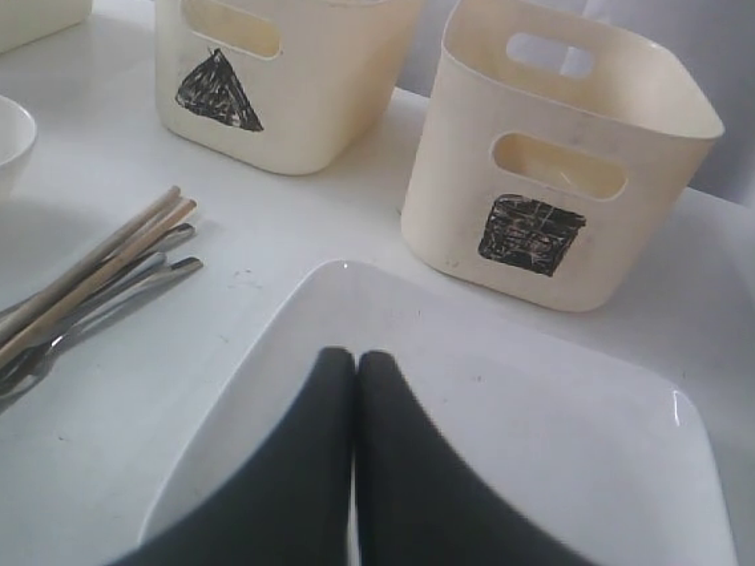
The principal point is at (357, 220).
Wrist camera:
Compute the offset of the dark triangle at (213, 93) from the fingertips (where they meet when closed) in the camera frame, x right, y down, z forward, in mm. (-108, -130, 374)
